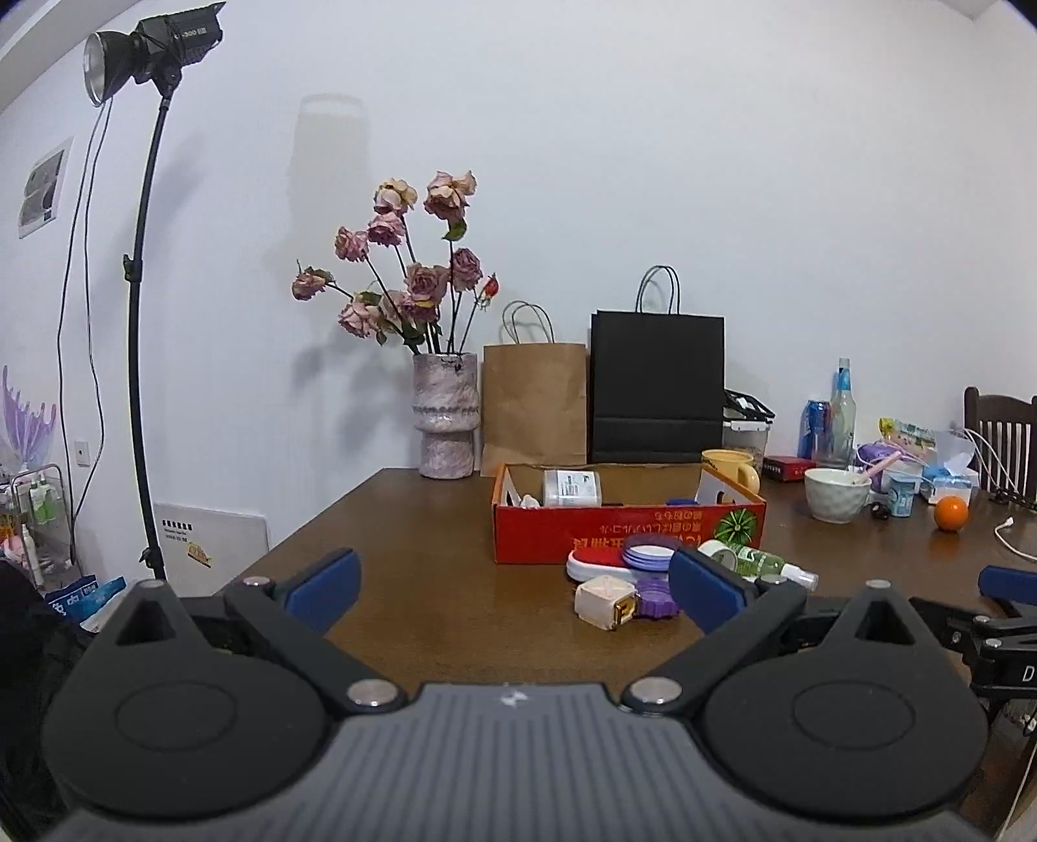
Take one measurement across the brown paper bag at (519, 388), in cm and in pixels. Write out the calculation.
Actual span ≈ 21.0 cm
Endpoints: (482, 388), (585, 389)
Apparent span = √((585 - 482)² + (389 - 388)²) = 103 px
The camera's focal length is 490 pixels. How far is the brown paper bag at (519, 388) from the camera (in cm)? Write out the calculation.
Depth = focal length × actual span / apparent span = 490 × 21.0 / 103 = 99.9 cm
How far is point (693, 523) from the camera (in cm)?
53.3
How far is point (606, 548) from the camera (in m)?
0.52
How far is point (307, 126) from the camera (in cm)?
95.0
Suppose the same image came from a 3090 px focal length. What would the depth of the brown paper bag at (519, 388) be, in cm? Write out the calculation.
Depth = focal length × actual span / apparent span = 3090 × 21.0 / 103 = 630.0 cm
